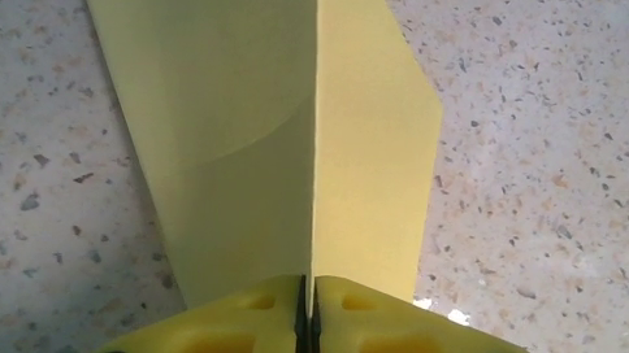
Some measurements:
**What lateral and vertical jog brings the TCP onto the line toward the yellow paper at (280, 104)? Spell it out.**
One centimetre left, then one centimetre up

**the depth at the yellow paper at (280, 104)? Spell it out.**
Fourteen centimetres

